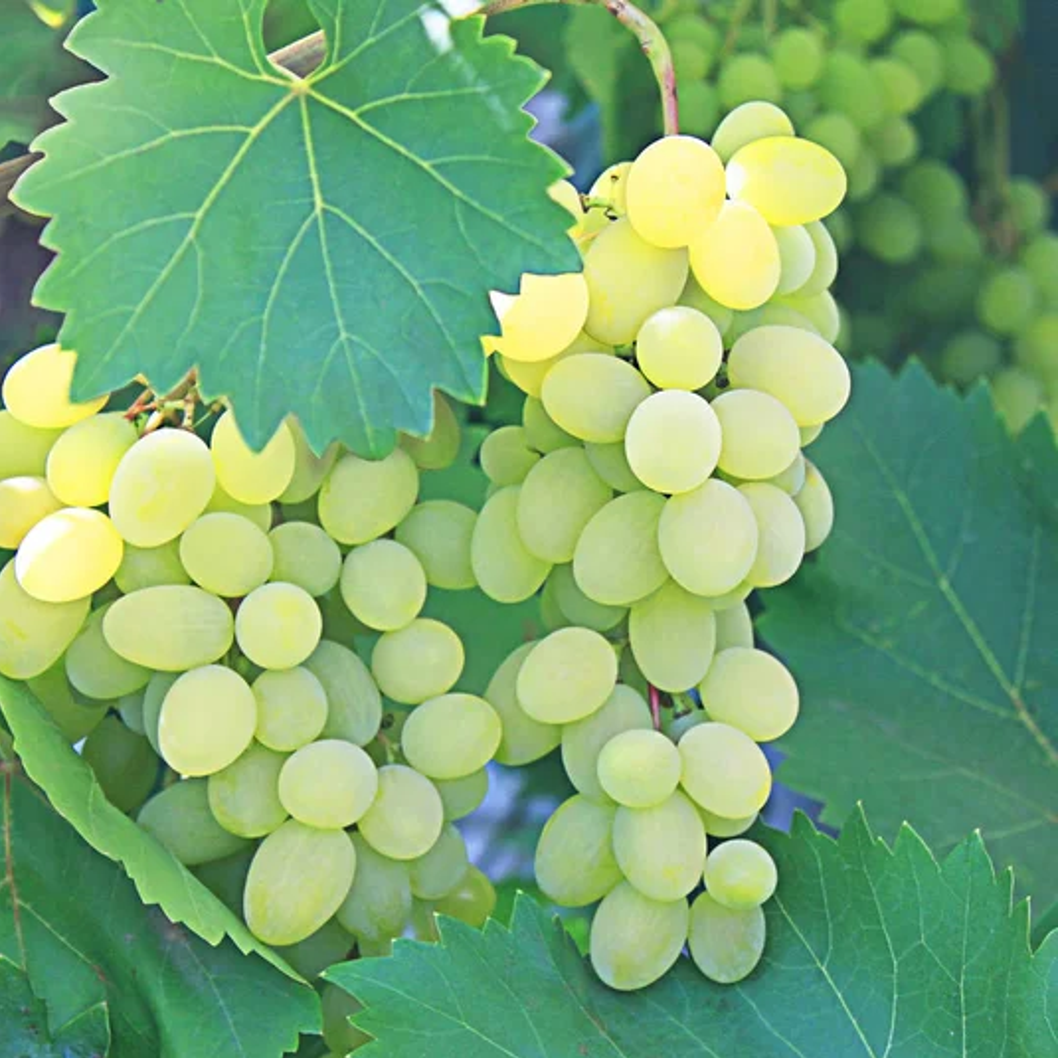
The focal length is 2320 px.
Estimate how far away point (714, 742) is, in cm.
57.3
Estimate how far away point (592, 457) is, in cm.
58.3
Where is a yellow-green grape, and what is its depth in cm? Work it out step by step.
Position in the image: (629, 281)
Edge pixels: (602, 341), (647, 242)
Apparent span = √((647 - 602)² + (341 - 242)²) = 109 px
Physical span ≈ 2.7 cm
Depth = focal length × physical span / apparent span = 2320 × 2.7 / 109 = 57.5 cm
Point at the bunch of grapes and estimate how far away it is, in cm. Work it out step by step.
Position in the image: (663, 525)
Edge pixels: (627, 987), (699, 139)
Apparent span = √((699 - 627)² + (987 - 139)²) = 851 px
Physical span ≈ 21.2 cm
Depth = focal length × physical span / apparent span = 2320 × 21.2 / 851 = 57.8 cm
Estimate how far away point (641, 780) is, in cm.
56.7
